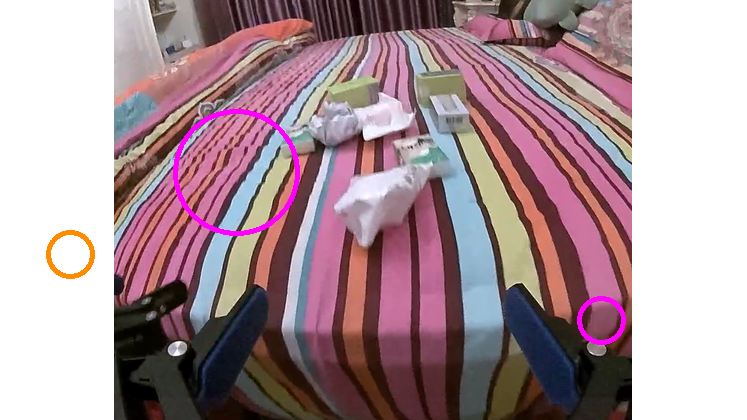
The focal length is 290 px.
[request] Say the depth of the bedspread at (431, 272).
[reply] 23.8 cm
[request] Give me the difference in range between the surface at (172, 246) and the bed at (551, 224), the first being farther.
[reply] 6.8 cm
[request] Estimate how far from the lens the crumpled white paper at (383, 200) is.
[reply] 23.6 cm
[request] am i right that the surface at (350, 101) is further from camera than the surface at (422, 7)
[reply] no
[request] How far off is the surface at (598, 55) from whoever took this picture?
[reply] 51.3 cm
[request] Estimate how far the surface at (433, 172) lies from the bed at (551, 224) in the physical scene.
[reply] 14.0 cm
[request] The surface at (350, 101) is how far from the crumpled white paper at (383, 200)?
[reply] 32.5 cm
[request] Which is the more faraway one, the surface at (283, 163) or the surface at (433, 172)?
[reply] the surface at (283, 163)
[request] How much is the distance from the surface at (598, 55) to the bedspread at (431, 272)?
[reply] 75.3 cm
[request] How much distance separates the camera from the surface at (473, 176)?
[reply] 32.1 cm
